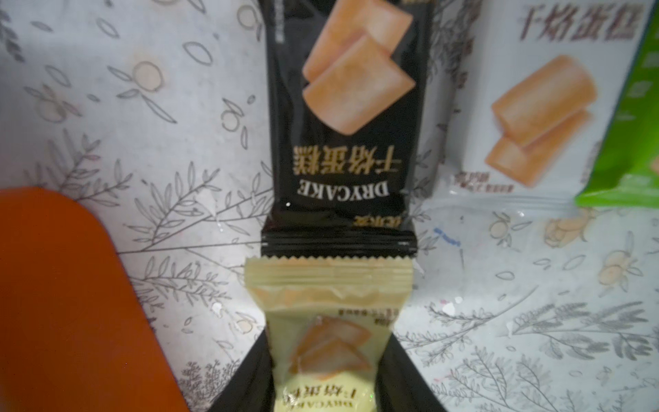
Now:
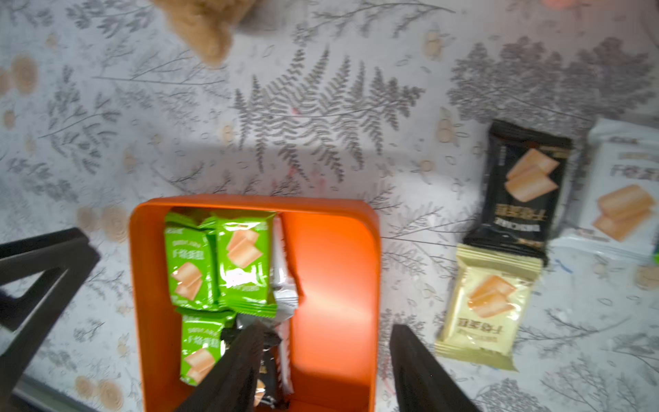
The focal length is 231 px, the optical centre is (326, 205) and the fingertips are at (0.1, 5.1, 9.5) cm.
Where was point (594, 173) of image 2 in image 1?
[487, 39]
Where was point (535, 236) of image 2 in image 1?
[385, 205]
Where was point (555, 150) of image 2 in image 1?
out of view
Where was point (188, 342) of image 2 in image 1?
out of view
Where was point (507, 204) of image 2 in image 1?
[317, 146]
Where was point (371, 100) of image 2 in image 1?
out of view
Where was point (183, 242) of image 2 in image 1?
out of view
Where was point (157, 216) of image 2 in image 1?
out of view
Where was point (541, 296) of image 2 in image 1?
[419, 289]
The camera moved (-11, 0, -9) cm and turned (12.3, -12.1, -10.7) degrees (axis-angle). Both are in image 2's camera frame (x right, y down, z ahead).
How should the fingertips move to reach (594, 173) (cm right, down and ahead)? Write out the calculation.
Match in image 1: (487, 39)
Lens distortion: small
Without the rotation = (487, 39) rotated by (-12.3, 12.1, 10.7) degrees = (574, 119)
Parallax in y = 119 − 173 = -54 px
Pixels from centre = 119 − 205 = -86 px
Depth = (focal length × move down − pixels from centre × move ahead) ÷ parallax = (231 × 0 − (-86) × (-9)) ÷ (-54) = (0 − 774) ÷ (-54) = -774 ÷ (-54) = 14.3 cm
Right of the camera = (x − centre x) × depth ÷ focal length = (594 − 326) × 14.3 ÷ 231 = 16.6 cm
Down from the camera = (y − centre y) × depth ÷ focal length = (173 − 205) × 14.3 ÷ 231 = -2.0 cm
From the fingertips = (right, down, depth) − fingertips = (16.6, -2.0, 14.3) − (0.1, 5.1, 9.5) = (16.5, -7.1, 4.8) cm
Would closing now pinch that exact spot? no
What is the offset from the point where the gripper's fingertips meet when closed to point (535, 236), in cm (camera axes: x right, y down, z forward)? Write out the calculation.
Match in image 1: (385, 205)
Lens distortion: small
Without the rotation = (385, 205) rotated by (-12.3, 12.1, 10.7) degrees = (437, 275)
Parallax in x = 437 − 535 = -98 px
Pixels from centre = 437 − 326 = 111 px
Depth = (focal length × move right − pixels from centre × move ahead) ÷ parallax = (231 × (-11) − 111 × (-9)) ÷ (-98) = (-2541 − (-999)) ÷ (-98) = -1542 ÷ (-98) = 15.7 cm
Right of the camera ≈ 14.3 cm
Down from the camera ≈ 1.9 cm
From the fingertips = (right, down, depth) − fingertips = (14.3, 1.9, 15.7) − (0.1, 5.1, 9.5) = (14.2, -3.2, 6.2) cm
Would closing now pinch that exact spot? no
